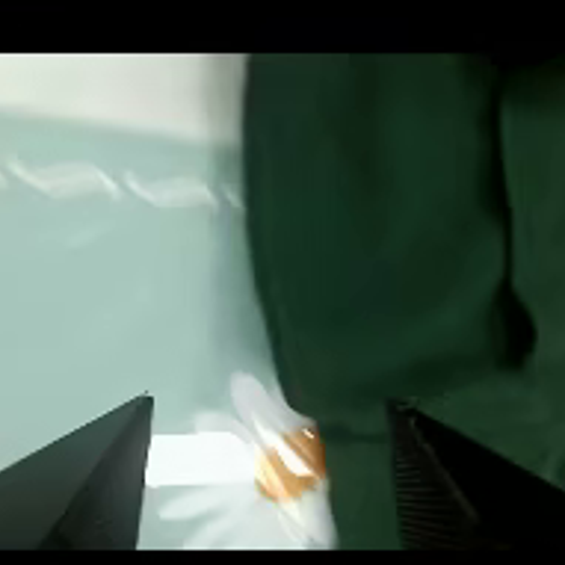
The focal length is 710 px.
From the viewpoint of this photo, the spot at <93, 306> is 0.230 metres away.
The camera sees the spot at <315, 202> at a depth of 0.258 metres.
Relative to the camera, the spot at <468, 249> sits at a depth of 0.300 metres.
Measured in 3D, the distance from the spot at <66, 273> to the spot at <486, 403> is 0.207 metres.
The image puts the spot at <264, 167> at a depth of 0.244 metres.
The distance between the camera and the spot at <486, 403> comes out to 0.333 metres.
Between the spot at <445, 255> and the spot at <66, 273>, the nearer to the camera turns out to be the spot at <66, 273>.
